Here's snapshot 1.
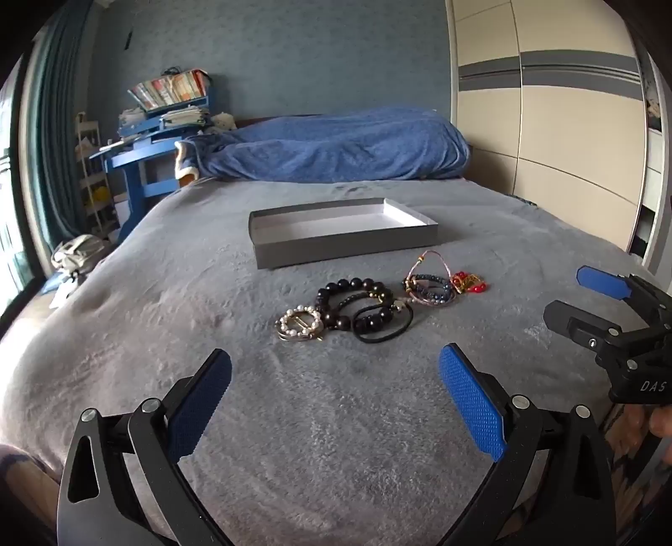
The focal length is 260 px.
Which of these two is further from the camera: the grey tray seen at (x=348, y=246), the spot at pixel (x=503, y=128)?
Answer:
spot at pixel (x=503, y=128)
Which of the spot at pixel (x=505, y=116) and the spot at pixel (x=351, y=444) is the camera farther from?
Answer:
spot at pixel (x=505, y=116)
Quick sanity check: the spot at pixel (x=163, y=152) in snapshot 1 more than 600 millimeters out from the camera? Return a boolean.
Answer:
True
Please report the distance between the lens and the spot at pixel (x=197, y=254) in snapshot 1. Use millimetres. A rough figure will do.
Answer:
397
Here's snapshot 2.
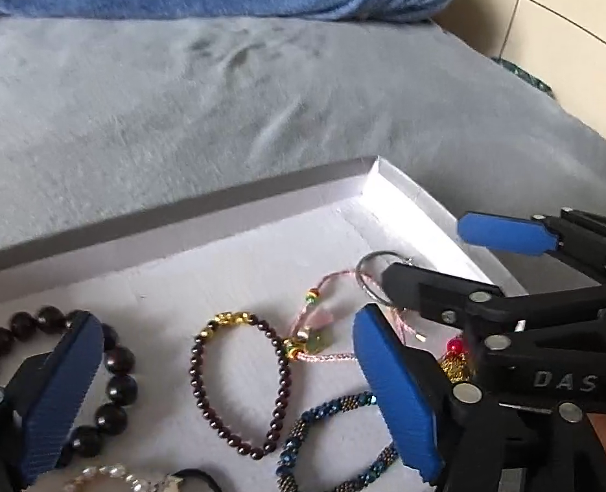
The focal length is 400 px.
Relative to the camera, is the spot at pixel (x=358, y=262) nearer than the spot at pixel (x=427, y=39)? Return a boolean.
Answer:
True
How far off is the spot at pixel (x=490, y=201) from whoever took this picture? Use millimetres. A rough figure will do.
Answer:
354
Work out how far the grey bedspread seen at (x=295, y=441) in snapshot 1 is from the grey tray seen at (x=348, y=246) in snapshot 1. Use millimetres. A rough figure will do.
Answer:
273
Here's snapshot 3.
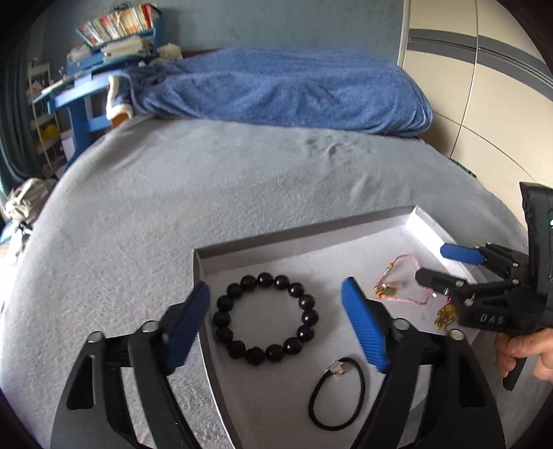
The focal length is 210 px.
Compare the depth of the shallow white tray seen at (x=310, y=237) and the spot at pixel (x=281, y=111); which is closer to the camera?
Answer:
shallow white tray seen at (x=310, y=237)
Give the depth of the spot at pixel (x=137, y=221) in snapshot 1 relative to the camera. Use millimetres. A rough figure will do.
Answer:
1500
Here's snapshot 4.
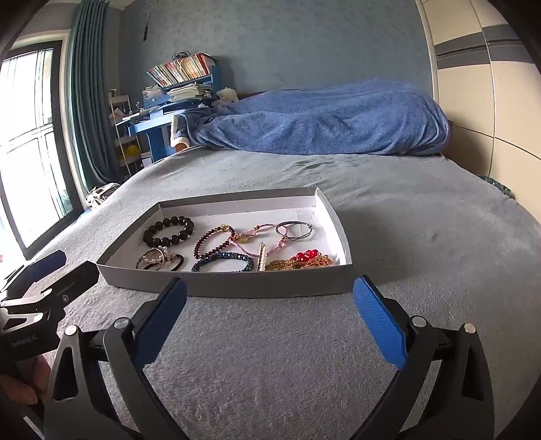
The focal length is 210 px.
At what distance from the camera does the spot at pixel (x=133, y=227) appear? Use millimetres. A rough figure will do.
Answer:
283
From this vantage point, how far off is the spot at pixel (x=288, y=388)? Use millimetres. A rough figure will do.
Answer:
112
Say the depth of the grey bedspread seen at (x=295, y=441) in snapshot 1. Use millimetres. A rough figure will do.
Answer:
138
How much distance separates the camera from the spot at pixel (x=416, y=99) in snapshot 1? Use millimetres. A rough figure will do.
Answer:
1676
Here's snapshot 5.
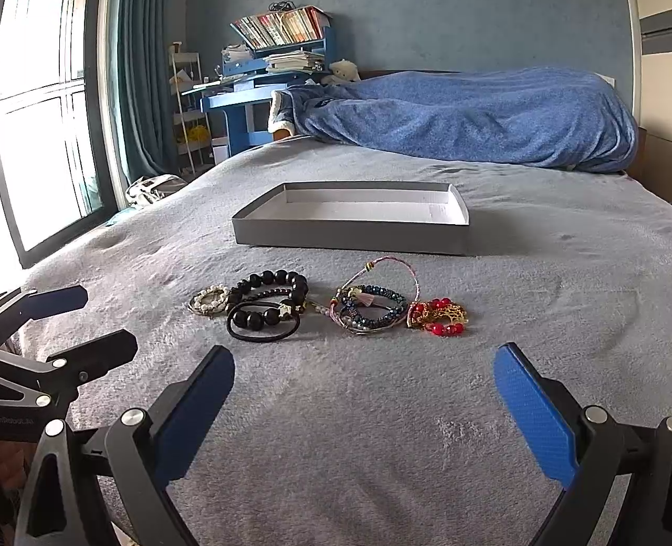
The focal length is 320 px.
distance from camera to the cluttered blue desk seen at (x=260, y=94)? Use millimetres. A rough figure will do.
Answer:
1540
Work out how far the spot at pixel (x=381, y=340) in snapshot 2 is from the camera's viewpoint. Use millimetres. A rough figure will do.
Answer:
101
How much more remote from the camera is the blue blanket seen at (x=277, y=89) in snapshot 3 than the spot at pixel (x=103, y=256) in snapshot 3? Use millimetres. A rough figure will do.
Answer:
469
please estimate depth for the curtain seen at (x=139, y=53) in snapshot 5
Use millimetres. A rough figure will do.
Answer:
1471
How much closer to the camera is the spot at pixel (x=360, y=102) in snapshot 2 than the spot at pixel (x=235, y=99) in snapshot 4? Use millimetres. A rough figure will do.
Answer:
1029
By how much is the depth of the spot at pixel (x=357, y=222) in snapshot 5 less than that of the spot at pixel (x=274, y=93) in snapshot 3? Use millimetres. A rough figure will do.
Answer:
299
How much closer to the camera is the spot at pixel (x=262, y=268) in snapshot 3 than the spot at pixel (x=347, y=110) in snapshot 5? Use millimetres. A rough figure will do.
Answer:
929
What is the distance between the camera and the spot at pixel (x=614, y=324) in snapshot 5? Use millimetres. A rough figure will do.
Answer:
212
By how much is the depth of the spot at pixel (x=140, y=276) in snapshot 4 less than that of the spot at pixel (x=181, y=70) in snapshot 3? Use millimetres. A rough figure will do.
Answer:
537
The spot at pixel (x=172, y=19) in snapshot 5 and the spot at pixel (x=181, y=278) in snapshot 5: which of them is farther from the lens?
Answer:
spot at pixel (x=172, y=19) in snapshot 5
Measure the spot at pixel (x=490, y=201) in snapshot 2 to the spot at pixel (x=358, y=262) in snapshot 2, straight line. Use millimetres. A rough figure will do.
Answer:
185
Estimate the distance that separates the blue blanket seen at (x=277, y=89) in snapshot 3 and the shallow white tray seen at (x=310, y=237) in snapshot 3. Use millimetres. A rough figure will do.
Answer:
681
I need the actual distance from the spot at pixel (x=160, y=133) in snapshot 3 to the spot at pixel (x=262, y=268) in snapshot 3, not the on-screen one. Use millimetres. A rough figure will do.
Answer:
560
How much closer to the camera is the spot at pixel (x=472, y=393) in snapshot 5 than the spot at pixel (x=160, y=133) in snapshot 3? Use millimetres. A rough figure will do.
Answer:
336
